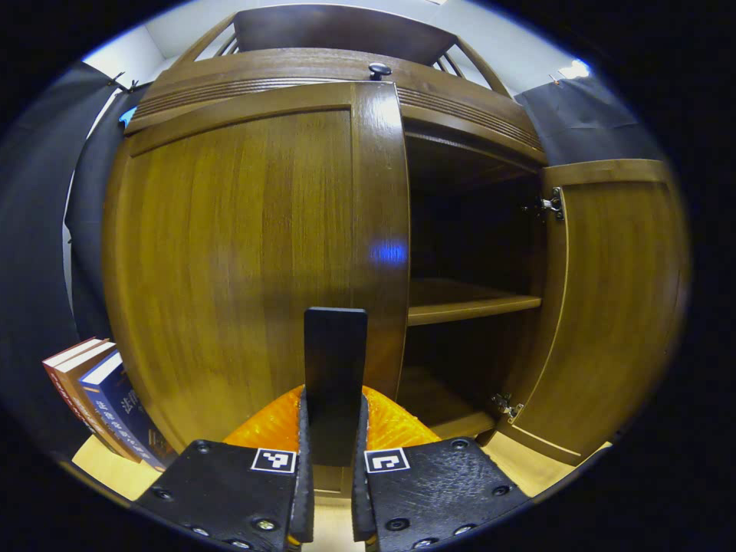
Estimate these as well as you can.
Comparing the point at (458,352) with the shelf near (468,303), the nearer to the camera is the shelf near (468,303).
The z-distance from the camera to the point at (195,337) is 14.7 centimeters.
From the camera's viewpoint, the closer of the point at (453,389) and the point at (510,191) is the point at (510,191).
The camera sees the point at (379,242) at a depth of 14.6 centimeters.
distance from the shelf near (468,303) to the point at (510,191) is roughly 23.3 centimeters
